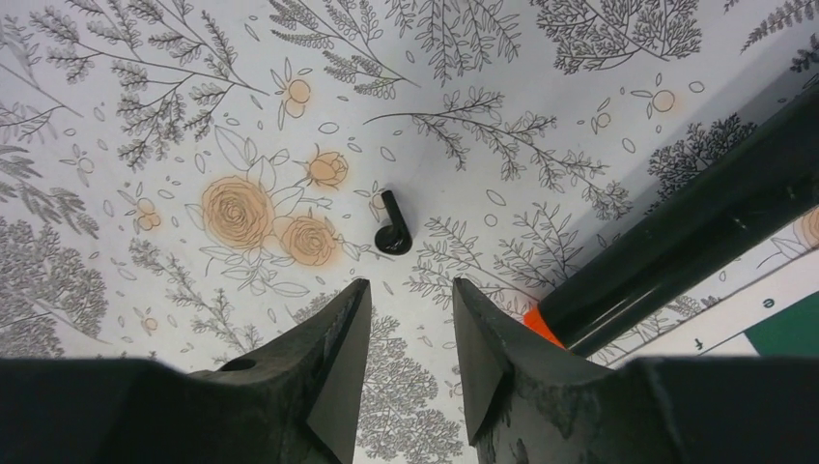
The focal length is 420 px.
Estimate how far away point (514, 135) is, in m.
0.192
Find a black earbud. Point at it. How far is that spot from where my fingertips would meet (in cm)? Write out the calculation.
Where the fingertips would meet: at (411, 288), depth ≈ 14.9 cm
Black earbud: at (393, 239), depth ≈ 21.1 cm
Ahead = object depth − fingertip depth = 21.1 − 14.9 = 6.2 cm
Right of the fingertips ≈ -0.9 cm
Down from the fingertips ≈ -1.7 cm
Distance = √(ahead² + right² + down²) = √(6.2² + (-0.9)² + (-1.7)²) = 6.5 cm
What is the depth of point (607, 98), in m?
0.183
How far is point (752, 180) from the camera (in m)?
0.159
